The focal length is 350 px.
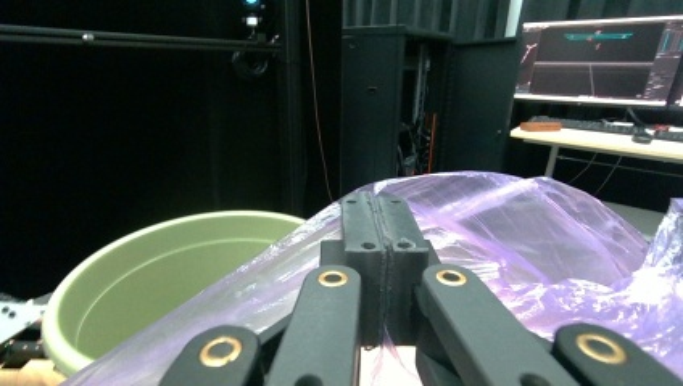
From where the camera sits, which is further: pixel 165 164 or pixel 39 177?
pixel 165 164

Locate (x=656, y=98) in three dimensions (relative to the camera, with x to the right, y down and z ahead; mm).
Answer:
(1301, -389, 1435)

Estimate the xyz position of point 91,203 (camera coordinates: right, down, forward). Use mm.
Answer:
(-884, 37, 1231)

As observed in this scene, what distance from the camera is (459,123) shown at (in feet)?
6.22

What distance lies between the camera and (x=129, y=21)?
115.9 cm

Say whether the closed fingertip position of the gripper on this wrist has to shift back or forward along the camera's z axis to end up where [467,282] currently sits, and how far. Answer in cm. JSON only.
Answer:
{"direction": "back", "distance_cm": 4.3}

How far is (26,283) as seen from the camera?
1.15 metres

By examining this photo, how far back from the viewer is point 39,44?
40.05 inches

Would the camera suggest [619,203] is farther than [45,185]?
Yes

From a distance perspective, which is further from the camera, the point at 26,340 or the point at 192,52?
the point at 192,52

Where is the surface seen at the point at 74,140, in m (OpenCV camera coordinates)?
(-0.882, -0.174, 1.153)

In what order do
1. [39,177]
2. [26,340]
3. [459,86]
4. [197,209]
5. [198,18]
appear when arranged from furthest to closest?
[459,86] → [197,209] → [198,18] → [39,177] → [26,340]

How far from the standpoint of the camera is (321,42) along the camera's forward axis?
158.5 cm

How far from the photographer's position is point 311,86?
5.385 ft

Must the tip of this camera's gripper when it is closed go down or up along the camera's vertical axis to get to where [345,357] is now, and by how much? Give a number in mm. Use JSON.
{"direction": "down", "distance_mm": 18}

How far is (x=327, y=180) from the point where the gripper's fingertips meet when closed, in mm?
1696

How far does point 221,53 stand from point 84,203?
76.2 centimetres

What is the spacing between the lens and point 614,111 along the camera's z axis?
1.53 meters

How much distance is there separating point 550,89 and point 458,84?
0.44 meters

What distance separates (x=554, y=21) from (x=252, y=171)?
5.060 feet

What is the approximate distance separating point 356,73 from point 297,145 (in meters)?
0.45

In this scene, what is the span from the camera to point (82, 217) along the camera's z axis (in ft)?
4.02

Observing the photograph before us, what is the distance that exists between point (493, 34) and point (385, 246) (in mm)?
2171

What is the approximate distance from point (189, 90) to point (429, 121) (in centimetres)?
135.7

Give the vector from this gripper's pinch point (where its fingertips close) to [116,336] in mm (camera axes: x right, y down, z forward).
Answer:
(-191, 111, 171)

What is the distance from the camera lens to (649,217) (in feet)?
5.17

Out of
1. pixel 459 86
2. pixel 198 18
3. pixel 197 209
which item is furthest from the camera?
pixel 459 86
